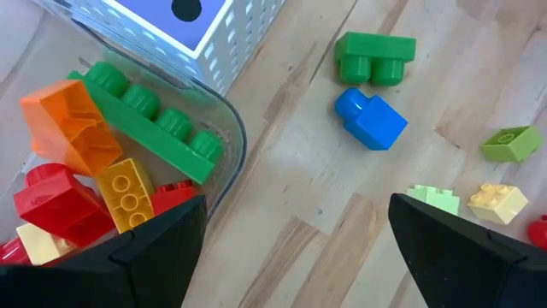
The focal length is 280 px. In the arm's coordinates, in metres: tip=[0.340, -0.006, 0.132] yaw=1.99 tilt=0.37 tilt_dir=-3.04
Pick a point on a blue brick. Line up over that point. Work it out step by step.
Blue brick: pixel (369, 119)
Spot straight below the gripper: (267, 178)
Error right in the picture ~ 0.083 m
Error up in the picture ~ 0.052 m
Picture right, in the arm's axes = (cos(yaw), sin(yaw)) = (cos(1.99), sin(1.99)) = (-0.407, 0.913)
Picture up, in the arm's axes = (-sin(yaw), cos(yaw)) = (-0.913, -0.407)
Move = error right * picture right + error up * picture up = 0.083 * (-0.407, 0.913) + 0.052 * (-0.913, -0.407) = (-0.081, 0.055) m
New position = tip + move = (0.340, -0.006) + (-0.081, 0.055) = (0.259, 0.049) m
Distance to move = sqrt((-0.081)**2 + 0.055**2) = 0.098 m
Lined up to begin with (within 0.02 m)? 0.098 >= 0.02, so no
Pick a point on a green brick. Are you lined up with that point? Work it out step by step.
Green brick: pixel (373, 58)
Spot straight below the gripper: (267, 178)
Error right in the picture ~ 0.089 m
Error up in the picture ~ 0.106 m
Picture right, in the arm's axes = (cos(yaw), sin(yaw)) = (cos(1.99), sin(1.99)) = (-0.407, 0.913)
Picture up, in the arm's axes = (-sin(yaw), cos(yaw)) = (-0.913, -0.407)
Move = error right * picture right + error up * picture up = 0.089 * (-0.407, 0.913) + 0.106 * (-0.913, -0.407) = (-0.133, 0.038) m
New position = tip + move = (0.340, -0.006) + (-0.133, 0.038) = (0.207, 0.032) m
Distance to move = sqrt((-0.133)**2 + 0.038**2) = 0.138 m
Lined up (within 0.02 m)? 0.138 >= 0.02, so no
